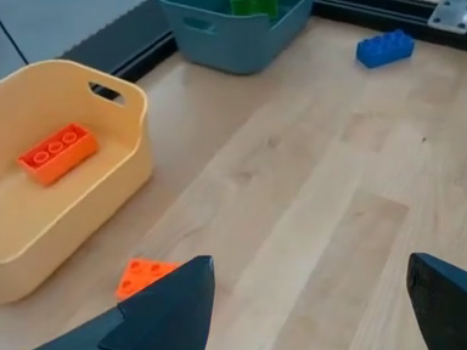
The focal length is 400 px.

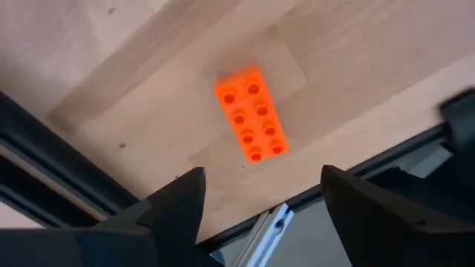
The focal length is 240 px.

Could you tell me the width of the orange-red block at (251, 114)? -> 3.1 centimeters
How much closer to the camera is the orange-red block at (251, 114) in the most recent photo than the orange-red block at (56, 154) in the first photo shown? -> 20.0 centimeters
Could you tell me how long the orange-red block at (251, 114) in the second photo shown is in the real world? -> 6.8 centimeters
